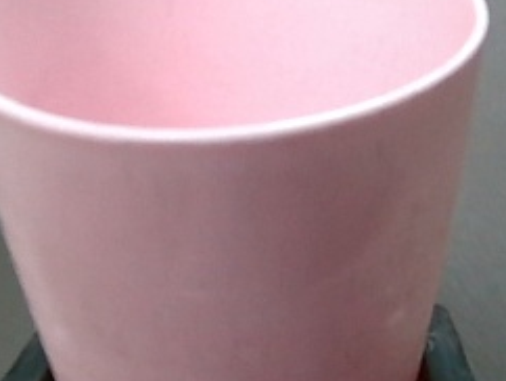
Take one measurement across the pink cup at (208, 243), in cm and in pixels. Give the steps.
Real size ~ 5.8 cm
Edges: (30, 303), (463, 159)
Size in pixels = sqrt((463 - 30)**2 + (303 - 159)**2) = 456 px
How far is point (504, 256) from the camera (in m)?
0.20
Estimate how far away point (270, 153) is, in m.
0.08
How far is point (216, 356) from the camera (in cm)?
9.6
